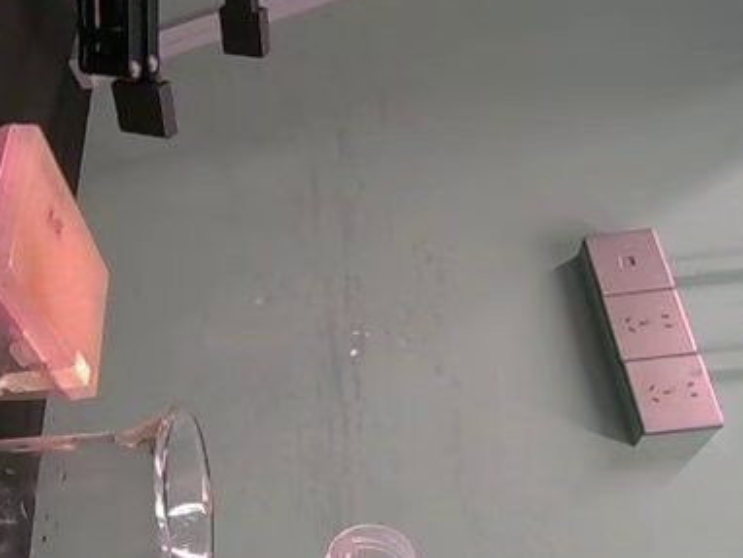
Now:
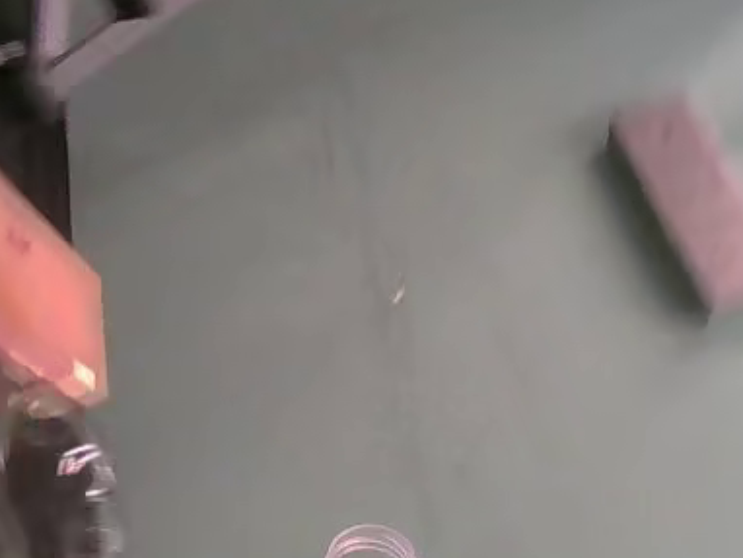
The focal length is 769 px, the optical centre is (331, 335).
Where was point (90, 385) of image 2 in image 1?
[84, 380]
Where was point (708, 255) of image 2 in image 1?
[648, 383]
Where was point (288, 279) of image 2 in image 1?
[249, 312]
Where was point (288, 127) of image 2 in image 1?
[279, 166]
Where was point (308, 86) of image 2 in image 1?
[306, 133]
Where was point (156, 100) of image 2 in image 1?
hidden
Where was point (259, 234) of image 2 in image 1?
[229, 262]
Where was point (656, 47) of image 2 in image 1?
[633, 182]
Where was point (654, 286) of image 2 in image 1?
[592, 400]
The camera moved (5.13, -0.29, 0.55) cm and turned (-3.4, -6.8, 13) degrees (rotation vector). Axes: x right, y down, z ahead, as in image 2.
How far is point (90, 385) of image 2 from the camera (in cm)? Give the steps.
Same point in image 1: (84, 380)
Lens distortion: small
Corrected for the turn = (84, 380) rotated by (3.4, 6.8, -13) degrees = (192, 377)
Parallax in x = 192 - 90 = 102 px
Pixels from centre = 192 - 331 = -139 px
Depth = (focal length * move right - pixels from centre * move ahead) / parallax = (769 * 5.13 - (-139) * 0.55) / 102 = (3944.97 - (-76.45)) / 102 = 4021.42 / 102 = 39.4 cm
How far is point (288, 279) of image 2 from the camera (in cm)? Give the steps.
Same point in image 1: (249, 312)
Lens distortion: small
Corrected for the turn = (249, 312) rotated by (3.4, 6.8, -13) degrees = (332, 276)
Parallax in x = 332 - 288 = 44 px
Pixels from centre = 332 - 331 = 1 px
Depth = (focal length * move right - pixels from centre * move ahead) / parallax = (769 * 5.13 - 1 * 0.55) / 44 = (3944.97 - 0.55) / 44 = 3944.42 / 44 = 89.6 cm
